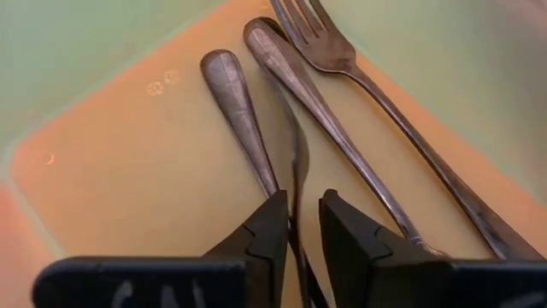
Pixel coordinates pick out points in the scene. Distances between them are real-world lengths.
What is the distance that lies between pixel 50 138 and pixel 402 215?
0.552ft

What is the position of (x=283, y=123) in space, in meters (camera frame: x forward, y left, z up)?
(0.132, -0.003, 0.015)

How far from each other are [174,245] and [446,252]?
0.119 meters

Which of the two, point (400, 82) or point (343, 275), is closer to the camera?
point (343, 275)

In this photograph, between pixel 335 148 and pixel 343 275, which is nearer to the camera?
pixel 343 275

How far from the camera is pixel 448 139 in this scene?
135mm

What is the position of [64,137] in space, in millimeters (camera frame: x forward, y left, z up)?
(133, 103, 9)

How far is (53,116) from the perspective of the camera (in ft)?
0.449

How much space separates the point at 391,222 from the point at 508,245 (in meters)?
0.049

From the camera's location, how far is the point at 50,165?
129 millimetres

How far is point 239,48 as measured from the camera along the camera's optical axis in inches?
5.75

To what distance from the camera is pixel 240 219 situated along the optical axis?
0.123 metres

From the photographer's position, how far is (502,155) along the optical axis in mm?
128

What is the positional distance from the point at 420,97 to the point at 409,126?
21 mm

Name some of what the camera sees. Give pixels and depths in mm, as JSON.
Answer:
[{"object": "dark grey fork", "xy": [370, 84], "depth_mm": 133}]

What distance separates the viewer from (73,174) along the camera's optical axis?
128 millimetres

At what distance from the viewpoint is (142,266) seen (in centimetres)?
3.4
